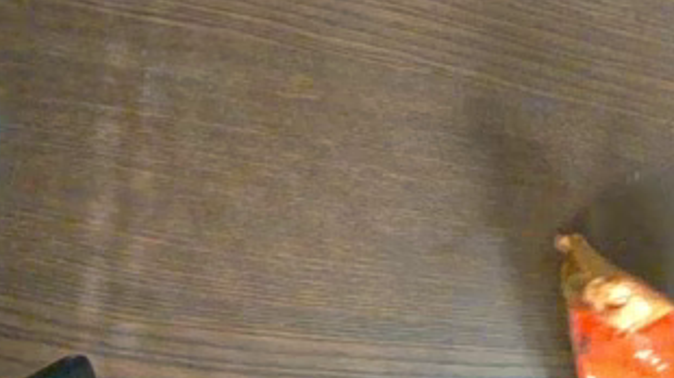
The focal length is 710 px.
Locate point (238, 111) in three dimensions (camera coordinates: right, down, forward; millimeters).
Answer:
(-47, -39, 360)

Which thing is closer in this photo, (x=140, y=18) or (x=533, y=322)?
(x=140, y=18)

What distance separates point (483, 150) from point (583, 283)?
8.6cm

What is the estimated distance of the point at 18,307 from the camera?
1.180ft

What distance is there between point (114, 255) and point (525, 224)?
207mm

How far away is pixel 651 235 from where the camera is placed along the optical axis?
0.38 meters

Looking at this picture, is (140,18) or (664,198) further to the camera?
(664,198)

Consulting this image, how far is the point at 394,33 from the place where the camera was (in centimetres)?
36.2

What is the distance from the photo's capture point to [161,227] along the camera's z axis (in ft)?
1.19

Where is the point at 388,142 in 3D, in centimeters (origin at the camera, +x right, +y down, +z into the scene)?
(2.7, -2.4, 36.6)

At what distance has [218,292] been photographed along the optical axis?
36.5 cm

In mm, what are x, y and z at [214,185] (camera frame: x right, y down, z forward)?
(-58, -2, 361)

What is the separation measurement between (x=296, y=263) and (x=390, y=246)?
0.05 meters

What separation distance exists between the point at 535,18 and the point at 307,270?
17.9cm

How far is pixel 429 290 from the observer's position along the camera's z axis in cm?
37.3

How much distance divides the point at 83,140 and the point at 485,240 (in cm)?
20.4

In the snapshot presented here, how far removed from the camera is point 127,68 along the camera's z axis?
0.35 meters

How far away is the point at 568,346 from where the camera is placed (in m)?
0.38

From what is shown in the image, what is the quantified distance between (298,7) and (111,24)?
0.09m

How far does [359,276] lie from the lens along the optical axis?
1.213 feet
